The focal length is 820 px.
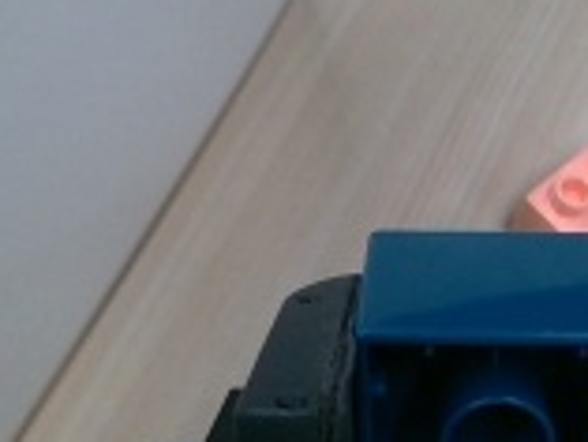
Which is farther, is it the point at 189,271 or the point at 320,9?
the point at 320,9

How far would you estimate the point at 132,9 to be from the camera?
15.3 centimetres

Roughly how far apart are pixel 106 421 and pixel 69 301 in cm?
3.1

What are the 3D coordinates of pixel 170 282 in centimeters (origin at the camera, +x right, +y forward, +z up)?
(-2.9, 20.5, -1.6)

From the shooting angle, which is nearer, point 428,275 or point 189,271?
point 428,275

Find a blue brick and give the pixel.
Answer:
(492,410)

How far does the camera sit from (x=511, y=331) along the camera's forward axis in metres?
0.076

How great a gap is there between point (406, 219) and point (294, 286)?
0.114 feet

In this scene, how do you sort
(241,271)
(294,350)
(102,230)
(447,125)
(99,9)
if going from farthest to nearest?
1. (447,125)
2. (241,271)
3. (102,230)
4. (99,9)
5. (294,350)

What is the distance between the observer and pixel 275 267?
20.6 centimetres

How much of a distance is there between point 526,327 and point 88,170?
0.349 ft

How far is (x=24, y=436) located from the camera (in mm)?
187

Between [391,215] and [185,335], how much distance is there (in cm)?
6.0

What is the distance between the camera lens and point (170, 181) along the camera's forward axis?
0.202 metres

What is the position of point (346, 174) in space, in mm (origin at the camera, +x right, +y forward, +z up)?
(15, 219, 12)

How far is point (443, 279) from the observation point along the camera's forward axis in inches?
3.46

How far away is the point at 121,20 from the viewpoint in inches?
5.94

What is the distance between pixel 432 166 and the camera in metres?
0.220
